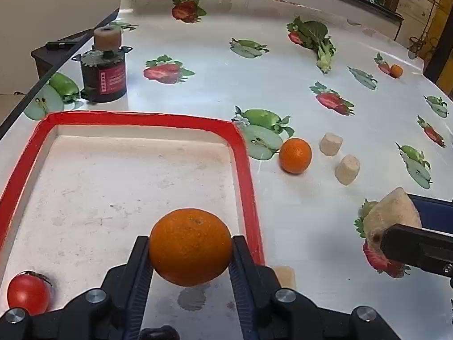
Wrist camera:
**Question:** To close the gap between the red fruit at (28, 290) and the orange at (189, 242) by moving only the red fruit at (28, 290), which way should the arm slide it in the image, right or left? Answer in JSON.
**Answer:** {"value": "right"}

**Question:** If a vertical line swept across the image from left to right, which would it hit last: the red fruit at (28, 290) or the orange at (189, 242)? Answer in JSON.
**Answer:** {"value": "the orange"}

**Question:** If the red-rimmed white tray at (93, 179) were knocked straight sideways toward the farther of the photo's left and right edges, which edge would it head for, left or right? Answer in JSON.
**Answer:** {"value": "right"}

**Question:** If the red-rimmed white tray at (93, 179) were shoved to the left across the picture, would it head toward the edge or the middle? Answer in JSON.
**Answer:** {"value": "the edge"}

